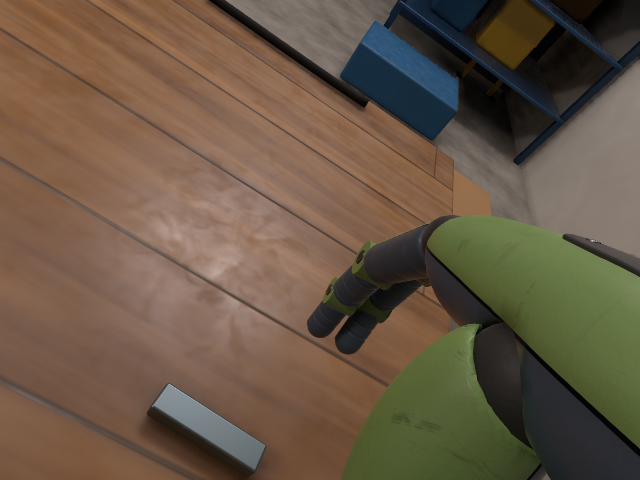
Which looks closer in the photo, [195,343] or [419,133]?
[195,343]

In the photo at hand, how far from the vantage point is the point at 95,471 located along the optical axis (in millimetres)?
253

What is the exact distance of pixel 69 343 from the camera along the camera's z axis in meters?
0.288

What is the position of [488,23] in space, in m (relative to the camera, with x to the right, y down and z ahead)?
(1.360, -1.747, 3.541)

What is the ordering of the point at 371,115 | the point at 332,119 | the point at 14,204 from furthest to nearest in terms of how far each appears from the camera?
the point at 371,115
the point at 332,119
the point at 14,204

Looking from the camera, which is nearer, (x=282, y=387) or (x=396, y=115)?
(x=282, y=387)

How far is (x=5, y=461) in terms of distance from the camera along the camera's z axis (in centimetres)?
23.6

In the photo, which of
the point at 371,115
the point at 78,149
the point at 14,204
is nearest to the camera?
the point at 14,204

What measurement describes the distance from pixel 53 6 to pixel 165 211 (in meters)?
0.311

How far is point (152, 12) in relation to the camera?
0.604 meters

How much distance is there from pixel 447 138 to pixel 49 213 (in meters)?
3.283

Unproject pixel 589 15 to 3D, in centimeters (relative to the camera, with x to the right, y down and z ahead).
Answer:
(260.0, -216.6, 423.3)

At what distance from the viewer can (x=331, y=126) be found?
0.658 m

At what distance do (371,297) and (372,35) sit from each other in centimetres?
317.1

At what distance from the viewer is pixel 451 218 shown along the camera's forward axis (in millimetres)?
129

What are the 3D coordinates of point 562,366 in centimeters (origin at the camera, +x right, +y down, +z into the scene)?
(3.4, 1.8, 6.2)

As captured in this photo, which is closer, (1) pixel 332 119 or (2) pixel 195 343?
(2) pixel 195 343

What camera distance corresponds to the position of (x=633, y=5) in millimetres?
3573

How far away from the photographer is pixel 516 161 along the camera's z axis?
12.249ft

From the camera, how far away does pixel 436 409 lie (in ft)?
0.249

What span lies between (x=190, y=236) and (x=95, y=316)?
0.111 m

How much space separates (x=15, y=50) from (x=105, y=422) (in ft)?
1.233

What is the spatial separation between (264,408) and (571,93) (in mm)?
4204
